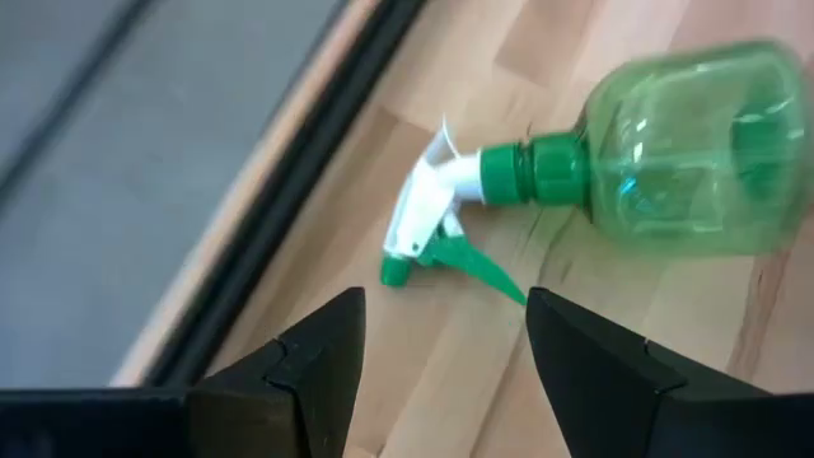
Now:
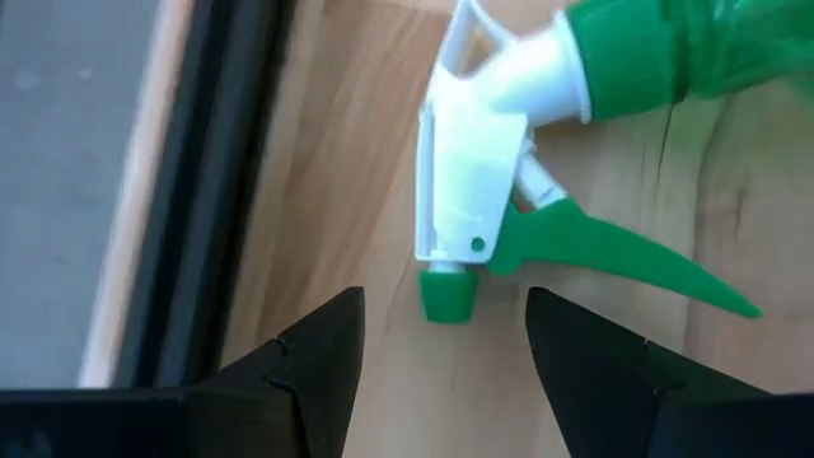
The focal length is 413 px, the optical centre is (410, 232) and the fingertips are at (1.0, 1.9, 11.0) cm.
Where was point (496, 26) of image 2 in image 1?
[453, 147]
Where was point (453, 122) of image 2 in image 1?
[421, 187]
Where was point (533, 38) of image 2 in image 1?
[466, 158]
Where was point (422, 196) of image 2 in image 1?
[396, 217]
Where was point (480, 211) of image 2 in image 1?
[420, 231]
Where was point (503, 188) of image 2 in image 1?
[433, 222]
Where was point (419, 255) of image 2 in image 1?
[385, 246]
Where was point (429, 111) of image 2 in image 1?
[411, 179]
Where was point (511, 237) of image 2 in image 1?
[431, 247]
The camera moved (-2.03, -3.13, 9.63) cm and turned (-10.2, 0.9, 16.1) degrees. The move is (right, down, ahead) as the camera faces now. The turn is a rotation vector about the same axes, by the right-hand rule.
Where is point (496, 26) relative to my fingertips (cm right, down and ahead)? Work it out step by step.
In image 1: (453, 147)
Lens distortion: small
With the camera's turn undone = (453, 147) rotated by (10.2, -0.9, -16.1) degrees = (411, 59)
Parallax in x = 411 - 496 = -85 px
Pixels from centre = 411 - 410 = 1 px
Depth = (focal length * move right - pixels from centre * move ahead) / parallax = (413 * (-2.03) - 1 * 9.63) / (-85) = (-838.39 - 9.63) / (-85) = -848.02 / (-85) = 10.0 cm
Right of the camera = (x - centre x) * depth / focal length = (496 - 410) * 10.0 / 413 = 2.1 cm
Down from the camera = (y - centre y) * depth / focal length = (26 - 232) * 10.0 / 413 = -5.0 cm
From the fingertips = (right, down, depth) - fingertips = (2.1, -5.0, 10.0) - (1.0, 1.9, 11.0) = (1.1, -6.9, -1.0) cm
Is that point where the fingertips would close? no
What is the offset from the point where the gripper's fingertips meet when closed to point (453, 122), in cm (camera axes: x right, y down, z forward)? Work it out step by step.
In image 1: (421, 187)
Lens distortion: small
With the camera's turn undone = (421, 187) rotated by (10.2, -0.9, -16.1) degrees = (391, 111)
Parallax in x = 391 - 453 = -62 px
Pixels from centre = 391 - 410 = -19 px
Depth = (focal length * move right - pixels from centre * move ahead) / parallax = (413 * (-2.03) - (-19) * 9.63) / (-62) = (-838.39 - (-182.97)) / (-62) = -655.42 / (-62) = 10.6 cm
Right of the camera = (x - centre x) * depth / focal length = (453 - 410) * 10.6 / 413 = 1.1 cm
Down from the camera = (y - centre y) * depth / focal length = (122 - 232) * 10.6 / 413 = -2.8 cm
From the fingertips = (right, down, depth) - fingertips = (1.1, -2.8, 10.6) - (1.0, 1.9, 11.0) = (0.1, -4.7, -0.4) cm
Is that point where the fingertips would close? no
